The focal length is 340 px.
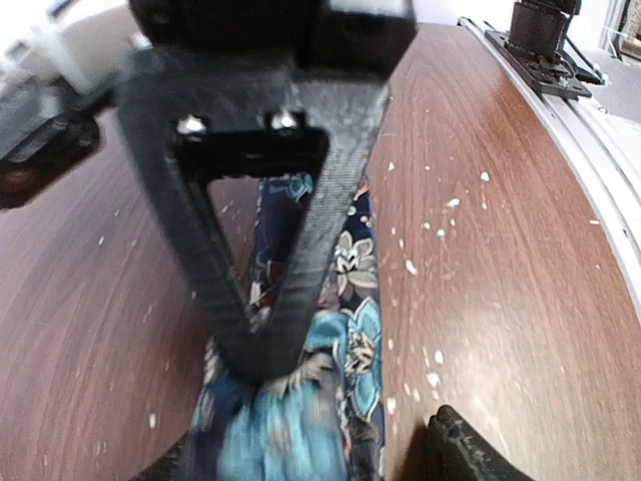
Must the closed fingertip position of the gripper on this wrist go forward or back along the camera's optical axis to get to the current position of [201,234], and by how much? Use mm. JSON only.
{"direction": "back", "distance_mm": 19}

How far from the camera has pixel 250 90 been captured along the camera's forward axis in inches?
2.66

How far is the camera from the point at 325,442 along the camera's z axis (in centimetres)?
6.7

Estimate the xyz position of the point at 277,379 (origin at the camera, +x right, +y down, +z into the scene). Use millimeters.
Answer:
(-13, 33, 81)

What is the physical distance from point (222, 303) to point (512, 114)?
9.73 inches

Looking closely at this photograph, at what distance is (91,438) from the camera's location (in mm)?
93

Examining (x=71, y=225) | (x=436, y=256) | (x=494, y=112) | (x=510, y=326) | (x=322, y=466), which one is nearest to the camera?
(x=322, y=466)

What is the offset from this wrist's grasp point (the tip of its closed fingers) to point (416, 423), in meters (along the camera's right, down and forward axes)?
(0.027, 0.003, 0.003)

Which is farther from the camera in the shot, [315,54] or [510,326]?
[510,326]

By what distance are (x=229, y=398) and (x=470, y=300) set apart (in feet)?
0.312

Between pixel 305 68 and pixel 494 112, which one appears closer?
pixel 305 68

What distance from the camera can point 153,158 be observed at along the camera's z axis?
2.64 inches

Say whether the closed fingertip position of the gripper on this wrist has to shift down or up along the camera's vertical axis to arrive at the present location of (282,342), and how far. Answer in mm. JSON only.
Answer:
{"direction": "up", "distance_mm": 30}

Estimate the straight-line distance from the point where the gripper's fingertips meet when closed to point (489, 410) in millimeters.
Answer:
53

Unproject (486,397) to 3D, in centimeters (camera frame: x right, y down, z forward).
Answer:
(5.4, 5.0, 9.9)

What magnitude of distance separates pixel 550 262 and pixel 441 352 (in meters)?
0.072

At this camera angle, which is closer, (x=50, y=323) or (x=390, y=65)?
(x=390, y=65)

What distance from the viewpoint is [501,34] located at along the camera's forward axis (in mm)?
342

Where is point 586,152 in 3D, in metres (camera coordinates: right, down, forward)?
(0.186, -0.071, 0.188)

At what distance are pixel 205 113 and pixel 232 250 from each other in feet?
0.289

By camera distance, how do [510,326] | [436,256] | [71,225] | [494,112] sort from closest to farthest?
[510,326] < [436,256] < [71,225] < [494,112]

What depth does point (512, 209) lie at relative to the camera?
15.4 cm

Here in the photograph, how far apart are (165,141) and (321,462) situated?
78 mm

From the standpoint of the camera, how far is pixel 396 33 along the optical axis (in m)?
0.056

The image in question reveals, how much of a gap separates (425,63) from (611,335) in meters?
0.286

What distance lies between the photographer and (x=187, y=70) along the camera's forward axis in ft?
0.209

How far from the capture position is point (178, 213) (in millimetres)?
72
